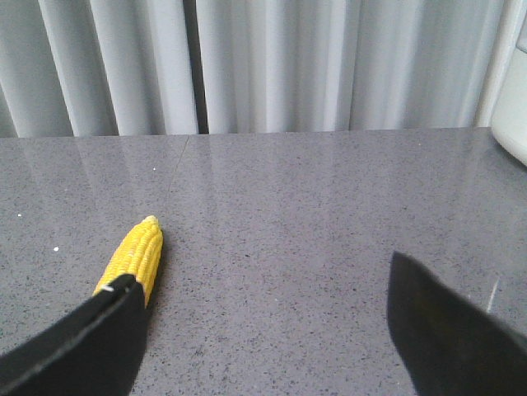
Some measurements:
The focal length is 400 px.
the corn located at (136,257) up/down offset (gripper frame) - 13.5 cm down
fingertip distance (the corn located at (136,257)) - 31.6 cm
